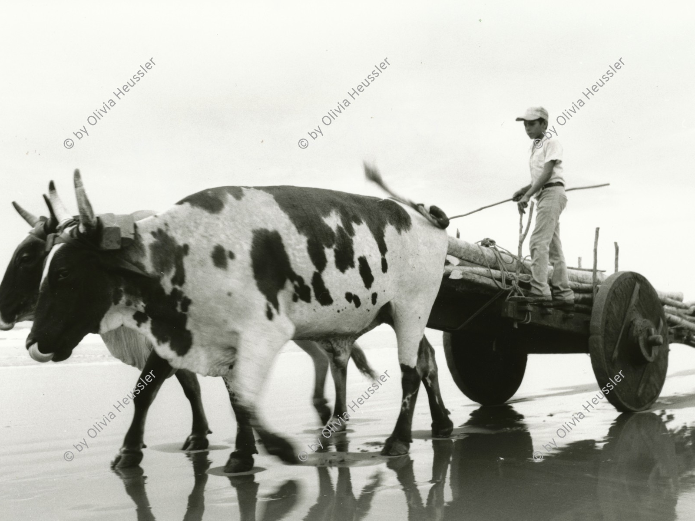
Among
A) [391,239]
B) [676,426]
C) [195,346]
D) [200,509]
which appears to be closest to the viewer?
[200,509]

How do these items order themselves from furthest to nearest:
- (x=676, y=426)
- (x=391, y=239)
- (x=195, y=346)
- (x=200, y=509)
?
1. (x=676, y=426)
2. (x=391, y=239)
3. (x=195, y=346)
4. (x=200, y=509)

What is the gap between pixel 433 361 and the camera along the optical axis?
6.13 meters

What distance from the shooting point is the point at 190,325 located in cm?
450

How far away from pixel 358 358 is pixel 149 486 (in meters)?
3.28

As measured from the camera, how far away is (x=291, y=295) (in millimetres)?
4659

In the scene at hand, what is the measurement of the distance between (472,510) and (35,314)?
2625 mm

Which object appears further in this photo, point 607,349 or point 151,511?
point 607,349

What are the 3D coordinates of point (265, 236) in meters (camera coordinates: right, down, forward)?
(-0.50, -0.14, 4.63)

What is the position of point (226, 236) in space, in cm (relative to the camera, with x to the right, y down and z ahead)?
(-71, -14, 454)

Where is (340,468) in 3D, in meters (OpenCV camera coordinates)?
(-0.04, 1.28, 4.73)

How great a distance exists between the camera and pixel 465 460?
498cm

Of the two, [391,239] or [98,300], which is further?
[391,239]

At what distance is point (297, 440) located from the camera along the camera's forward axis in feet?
19.3

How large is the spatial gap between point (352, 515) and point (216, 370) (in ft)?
4.41

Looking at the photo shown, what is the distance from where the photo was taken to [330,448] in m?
5.51

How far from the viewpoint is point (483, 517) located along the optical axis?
11.9 ft

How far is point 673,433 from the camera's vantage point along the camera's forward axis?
5899 mm

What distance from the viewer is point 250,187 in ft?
16.1

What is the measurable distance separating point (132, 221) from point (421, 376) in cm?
245

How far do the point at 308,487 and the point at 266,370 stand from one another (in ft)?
2.31

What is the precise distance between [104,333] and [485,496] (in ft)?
9.41

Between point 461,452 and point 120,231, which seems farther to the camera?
point 461,452
